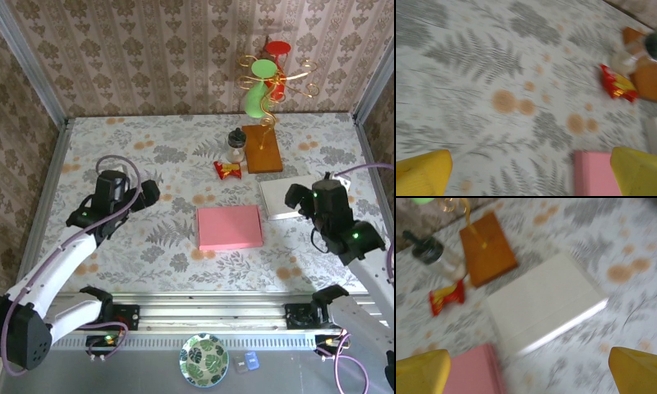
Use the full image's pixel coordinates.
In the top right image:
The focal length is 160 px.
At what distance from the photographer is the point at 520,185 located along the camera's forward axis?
239 millimetres

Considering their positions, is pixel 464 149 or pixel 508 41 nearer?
pixel 464 149

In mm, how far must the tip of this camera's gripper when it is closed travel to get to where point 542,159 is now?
184

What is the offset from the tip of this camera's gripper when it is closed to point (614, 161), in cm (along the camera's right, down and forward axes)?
(4.8, 0.2, -0.4)

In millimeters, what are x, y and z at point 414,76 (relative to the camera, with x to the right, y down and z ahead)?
(-160, -31, 222)

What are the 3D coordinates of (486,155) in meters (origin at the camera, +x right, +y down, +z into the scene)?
(-0.061, 0.084, 0.231)

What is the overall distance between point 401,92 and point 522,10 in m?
0.269

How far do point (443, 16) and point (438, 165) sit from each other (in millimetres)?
266

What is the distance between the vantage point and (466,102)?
9.45 inches

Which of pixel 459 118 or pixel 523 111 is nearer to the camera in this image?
pixel 459 118

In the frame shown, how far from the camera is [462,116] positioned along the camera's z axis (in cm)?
23.2

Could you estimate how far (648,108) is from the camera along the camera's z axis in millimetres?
419

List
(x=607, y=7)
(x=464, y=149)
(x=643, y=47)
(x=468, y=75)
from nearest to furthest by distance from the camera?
(x=464, y=149), (x=468, y=75), (x=643, y=47), (x=607, y=7)

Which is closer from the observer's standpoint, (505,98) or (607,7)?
(505,98)

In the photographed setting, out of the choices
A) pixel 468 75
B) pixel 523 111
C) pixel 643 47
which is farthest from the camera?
pixel 643 47

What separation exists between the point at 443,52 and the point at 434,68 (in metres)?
0.030

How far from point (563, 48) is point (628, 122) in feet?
0.758

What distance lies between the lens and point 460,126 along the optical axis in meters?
0.228

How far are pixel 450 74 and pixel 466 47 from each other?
0.056 m

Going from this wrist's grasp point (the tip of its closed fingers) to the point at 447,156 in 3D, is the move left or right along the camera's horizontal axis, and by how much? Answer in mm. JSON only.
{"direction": "left", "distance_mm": 48}

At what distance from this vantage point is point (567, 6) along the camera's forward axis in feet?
1.307

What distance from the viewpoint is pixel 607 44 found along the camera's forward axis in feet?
1.388

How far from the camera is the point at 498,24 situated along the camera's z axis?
0.990 ft

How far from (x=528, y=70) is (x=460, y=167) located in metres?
0.193

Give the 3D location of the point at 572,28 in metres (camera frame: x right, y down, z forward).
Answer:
(0.107, -0.169, 0.383)

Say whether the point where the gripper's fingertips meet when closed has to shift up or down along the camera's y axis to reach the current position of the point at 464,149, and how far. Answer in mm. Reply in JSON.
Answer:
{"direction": "down", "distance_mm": 38}

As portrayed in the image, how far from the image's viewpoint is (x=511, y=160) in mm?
243
